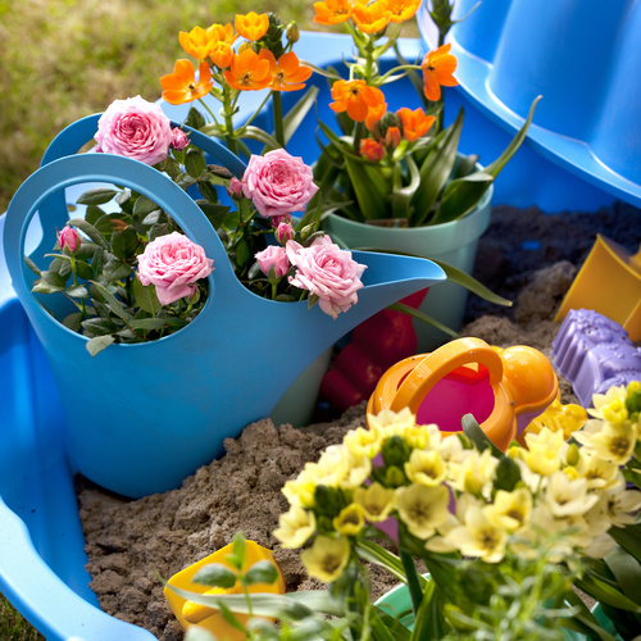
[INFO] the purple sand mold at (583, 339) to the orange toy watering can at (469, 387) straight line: 10.8 centimetres
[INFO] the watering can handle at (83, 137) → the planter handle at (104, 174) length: 10.7 centimetres
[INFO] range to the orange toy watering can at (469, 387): 72.4 centimetres
